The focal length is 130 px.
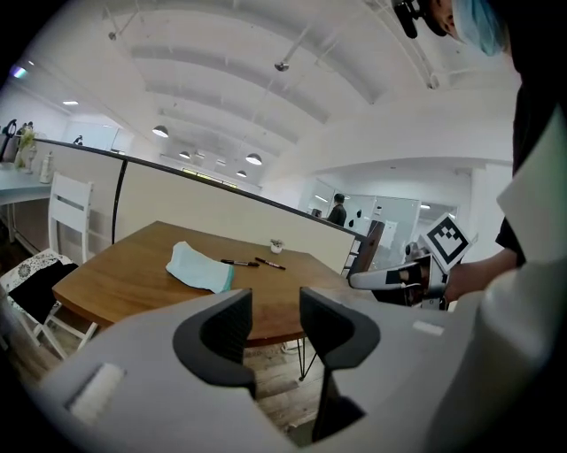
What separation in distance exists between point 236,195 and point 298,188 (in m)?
3.448

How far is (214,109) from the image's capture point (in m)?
3.043

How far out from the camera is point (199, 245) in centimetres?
49.8

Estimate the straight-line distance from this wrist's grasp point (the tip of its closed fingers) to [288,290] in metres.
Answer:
0.339

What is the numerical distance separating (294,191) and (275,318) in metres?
4.042

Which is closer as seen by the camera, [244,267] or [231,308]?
[231,308]

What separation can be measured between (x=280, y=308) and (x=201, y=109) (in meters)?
5.204

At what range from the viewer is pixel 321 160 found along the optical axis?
306.9 centimetres

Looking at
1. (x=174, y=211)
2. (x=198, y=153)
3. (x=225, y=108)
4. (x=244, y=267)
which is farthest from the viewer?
(x=198, y=153)

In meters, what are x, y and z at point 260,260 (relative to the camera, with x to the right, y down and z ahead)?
(-0.085, 0.163, 0.566)

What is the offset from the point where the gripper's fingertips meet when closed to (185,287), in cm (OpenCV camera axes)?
(-22.8, 9.6, 14.5)

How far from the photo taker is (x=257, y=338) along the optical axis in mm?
201

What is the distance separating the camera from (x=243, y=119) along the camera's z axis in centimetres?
345.6

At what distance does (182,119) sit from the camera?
3.328m

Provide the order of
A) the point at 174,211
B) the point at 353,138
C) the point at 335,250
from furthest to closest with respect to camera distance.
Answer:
1. the point at 353,138
2. the point at 335,250
3. the point at 174,211

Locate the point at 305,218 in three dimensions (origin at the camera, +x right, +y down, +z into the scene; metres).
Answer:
(0.173, -0.036, 0.918)

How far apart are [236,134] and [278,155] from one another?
73.49 inches

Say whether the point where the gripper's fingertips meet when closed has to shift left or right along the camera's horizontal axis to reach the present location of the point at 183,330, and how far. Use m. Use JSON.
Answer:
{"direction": "left", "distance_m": 0.054}

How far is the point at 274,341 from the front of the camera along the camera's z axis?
0.216m

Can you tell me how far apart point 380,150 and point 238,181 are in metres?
5.491

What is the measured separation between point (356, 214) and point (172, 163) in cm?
741.8

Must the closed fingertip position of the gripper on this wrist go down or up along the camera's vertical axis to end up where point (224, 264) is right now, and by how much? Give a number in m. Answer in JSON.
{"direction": "down", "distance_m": 0.077}

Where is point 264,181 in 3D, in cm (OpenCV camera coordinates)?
(-70.2, -184.0, 572.6)

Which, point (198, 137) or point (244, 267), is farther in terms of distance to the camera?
point (198, 137)

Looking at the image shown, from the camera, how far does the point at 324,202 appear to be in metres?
4.345

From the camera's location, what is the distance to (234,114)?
10.762 ft

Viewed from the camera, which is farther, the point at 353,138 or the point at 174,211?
the point at 353,138
